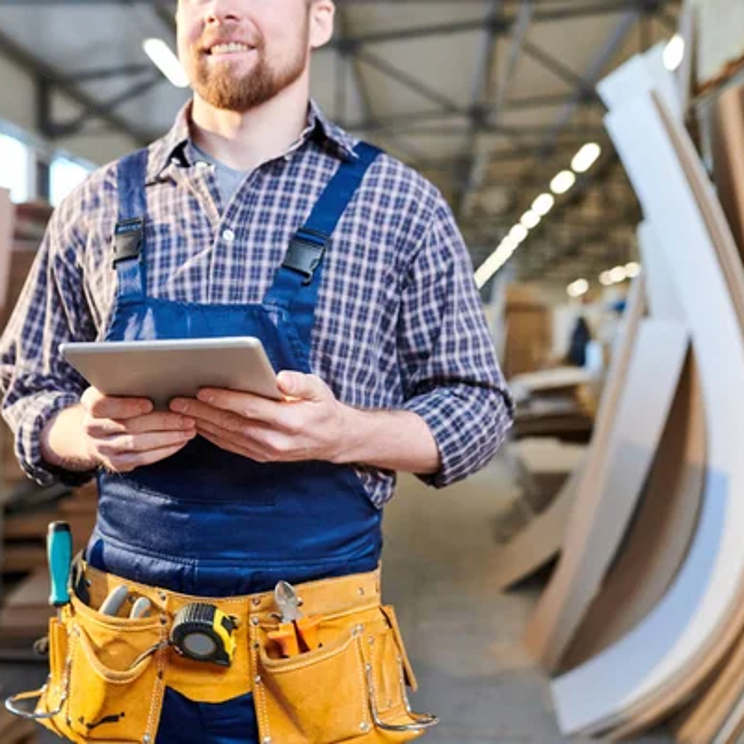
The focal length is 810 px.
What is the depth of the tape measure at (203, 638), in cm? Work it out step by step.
Opposite edges: (169, 637), (235, 637)
Physical size ≈ 9.2 cm
Size in pixels = 235 − 169 = 66 px
Depth = focal length × physical size ÷ size in pixels = 810 × 9.2 ÷ 66 = 112.9 cm
